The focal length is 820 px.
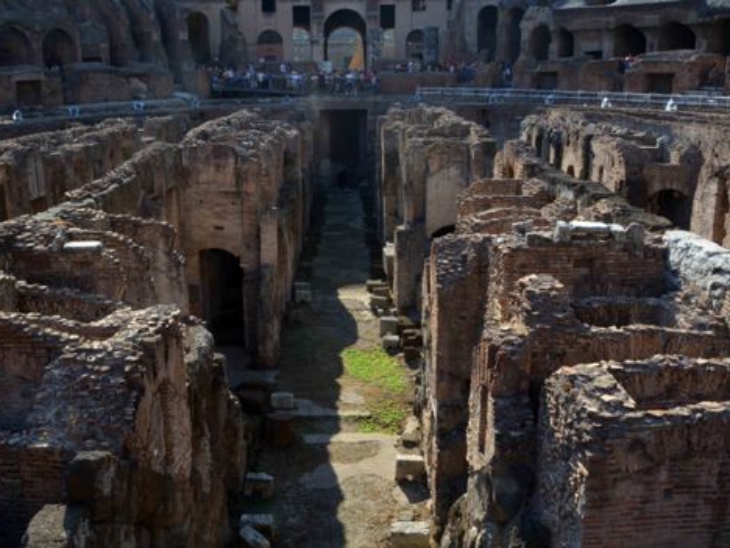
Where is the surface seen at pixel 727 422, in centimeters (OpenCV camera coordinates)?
(233, 95, 531)

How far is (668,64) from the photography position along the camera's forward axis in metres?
32.0

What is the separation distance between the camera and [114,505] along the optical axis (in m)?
5.74

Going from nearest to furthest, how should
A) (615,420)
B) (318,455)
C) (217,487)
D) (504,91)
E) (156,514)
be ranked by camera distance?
(615,420), (156,514), (217,487), (318,455), (504,91)

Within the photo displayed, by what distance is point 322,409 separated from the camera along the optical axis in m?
13.6

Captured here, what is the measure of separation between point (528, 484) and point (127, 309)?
399 centimetres

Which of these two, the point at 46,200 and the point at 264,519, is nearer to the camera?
the point at 264,519

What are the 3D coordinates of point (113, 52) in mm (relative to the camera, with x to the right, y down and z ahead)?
(-13060, -11485, 41945)

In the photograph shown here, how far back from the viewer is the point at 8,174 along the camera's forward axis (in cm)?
1514

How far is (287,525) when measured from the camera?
1052cm

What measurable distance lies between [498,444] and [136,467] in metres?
2.85

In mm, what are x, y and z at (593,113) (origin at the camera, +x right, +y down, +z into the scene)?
(7578, -5332, 27276)

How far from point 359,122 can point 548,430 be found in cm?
3590

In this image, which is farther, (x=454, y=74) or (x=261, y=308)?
(x=454, y=74)

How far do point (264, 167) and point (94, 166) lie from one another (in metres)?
5.29

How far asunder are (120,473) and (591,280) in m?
5.33

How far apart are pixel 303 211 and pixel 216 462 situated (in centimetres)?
1636

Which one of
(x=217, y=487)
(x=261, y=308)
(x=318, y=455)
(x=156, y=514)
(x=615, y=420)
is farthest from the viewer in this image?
(x=261, y=308)

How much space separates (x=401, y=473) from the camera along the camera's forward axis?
11.5 m

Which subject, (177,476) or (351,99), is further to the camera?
(351,99)

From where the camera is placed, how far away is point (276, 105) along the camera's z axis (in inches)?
1416

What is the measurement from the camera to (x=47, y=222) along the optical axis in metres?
10.1

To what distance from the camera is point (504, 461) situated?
6583 millimetres
